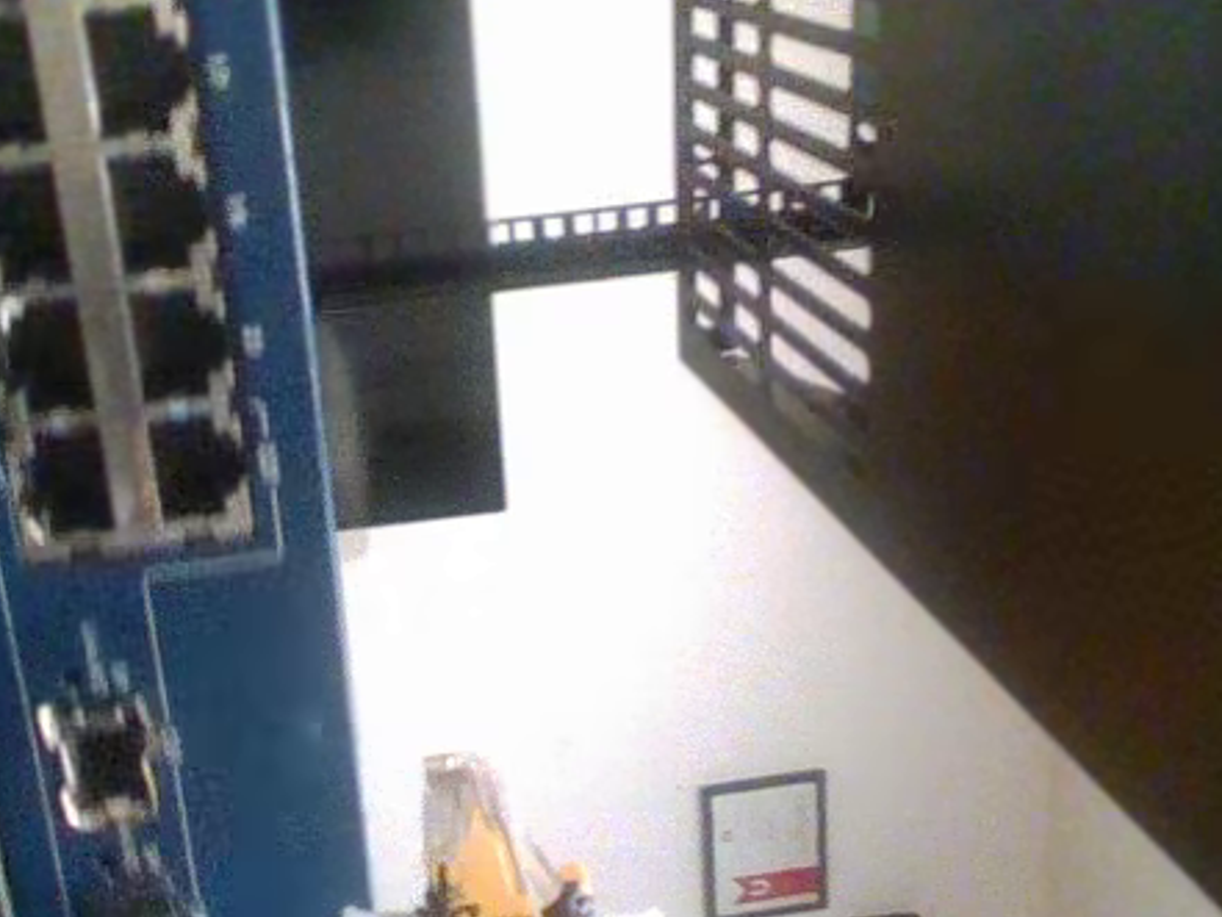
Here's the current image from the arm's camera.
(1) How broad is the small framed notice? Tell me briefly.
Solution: Looks like 29 centimeters.
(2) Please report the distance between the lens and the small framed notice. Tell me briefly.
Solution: 398 centimeters from the camera.
